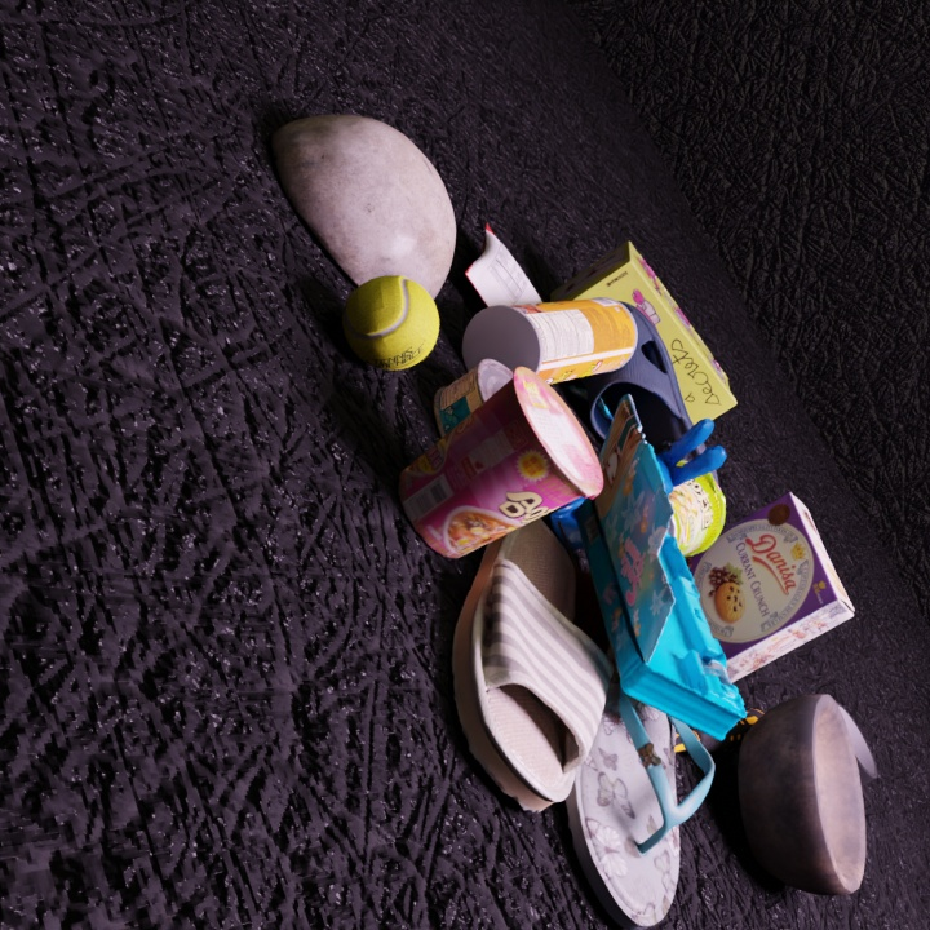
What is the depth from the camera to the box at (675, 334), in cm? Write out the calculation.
Edges: (591, 265), (713, 419)
Real span parallel to the image plane ≈ 22.8 cm
Apparent span = √((713 − 591)² + (419 − 265)²) = 196 px
Focal length ≈ 1190 px
Depth = focal length × real span ÷ apparent span = 1190 × 22.8 ÷ 196 = 138.4 cm
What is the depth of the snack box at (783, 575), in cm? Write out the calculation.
Edges: (706, 619), (827, 552)
Real span parallel to the image plane ≈ 13.7 cm
Apparent span = √((827 − 706)² + (619 − 552)²) = 138 px
Depth = focal length × real span ÷ apparent span = 1190 × 13.7 ÷ 138 = 118.1 cm
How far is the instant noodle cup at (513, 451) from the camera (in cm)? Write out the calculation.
Edges: (427, 544), (573, 412)
Real span parallel to the image plane ≈ 13.0 cm
Apparent span = √((573 − 427)² + (544 − 412)²) = 197 px
Depth = focal length × real span ÷ apparent span = 1190 × 13.0 ÷ 197 = 78.5 cm
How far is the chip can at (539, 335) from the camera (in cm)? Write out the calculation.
Edges: (462, 349), (637, 336)
Real span parallel to the image plane ≈ 16.1 cm
Apparent span = √((637 − 462)² + (349 − 336)²) = 175 px
Depth = focal length × real span ÷ apparent span = 1190 × 16.1 ÷ 175 = 109.5 cm
